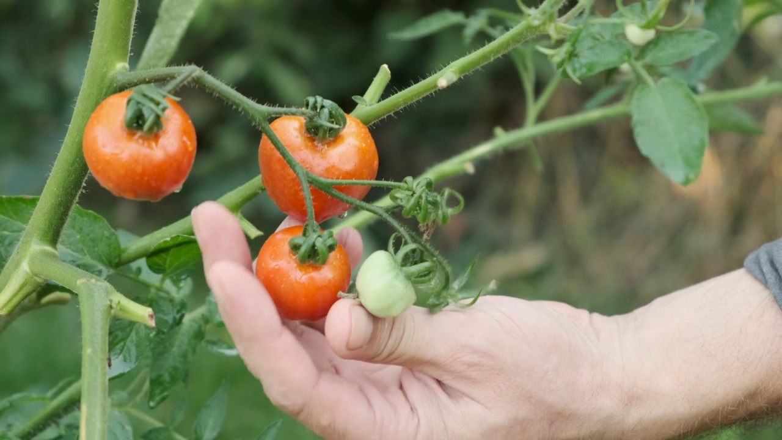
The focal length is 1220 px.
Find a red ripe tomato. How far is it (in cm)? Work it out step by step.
Location: (319, 163)
Opposite edges: (261, 174), (377, 156)
Size in the image = sqrt((377 - 261)**2 + (174 - 156)**2) = 117 px
Real size ~ 5.3 cm
Distance from the camera = focal length * real size / size in the image = 1220 * 5.3 / 117 = 55.3 cm
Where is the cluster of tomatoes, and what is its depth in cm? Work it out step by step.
Location: (175, 161)
Opposite edges: (90, 119), (413, 295)
Size in the image = sqrt((413 - 90)**2 + (295 - 119)**2) = 368 px
Real size ~ 16.4 cm
Distance from the camera = focal length * real size / size in the image = 1220 * 16.4 / 368 = 54.4 cm
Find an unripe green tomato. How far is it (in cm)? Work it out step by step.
Location: (384, 286)
Opposite edges: (369, 256), (397, 315)
Size in the image = sqrt((397 - 369)**2 + (315 - 256)**2) = 65 px
Real size ~ 2.8 cm
Distance from the camera = focal length * real size / size in the image = 1220 * 2.8 / 65 = 52.6 cm
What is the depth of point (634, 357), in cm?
68.9
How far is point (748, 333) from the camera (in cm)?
70.4
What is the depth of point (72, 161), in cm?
54.3
